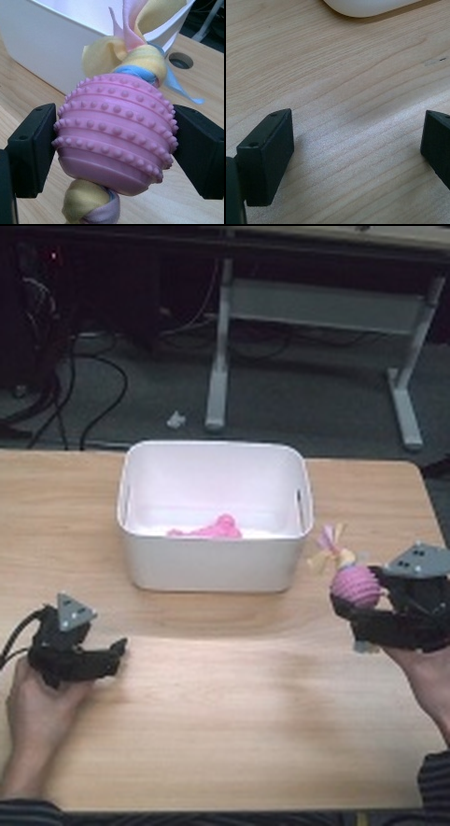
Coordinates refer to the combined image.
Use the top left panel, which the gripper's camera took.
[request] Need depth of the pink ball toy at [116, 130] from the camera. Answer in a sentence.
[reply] The pink ball toy at [116, 130] appears at a camera distance of 2.9 inches.
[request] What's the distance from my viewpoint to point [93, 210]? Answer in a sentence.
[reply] From the viewpoint of this photo, point [93, 210] is 2.9 inches away.
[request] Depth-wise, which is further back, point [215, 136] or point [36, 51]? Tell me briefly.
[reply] For point [215, 136] versus point [36, 51], the deeper object is point [36, 51].
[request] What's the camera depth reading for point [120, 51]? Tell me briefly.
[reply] The scene depth at point [120, 51] is 4.5 inches.
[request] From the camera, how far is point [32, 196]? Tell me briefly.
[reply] The depth of point [32, 196] is 2.9 inches.
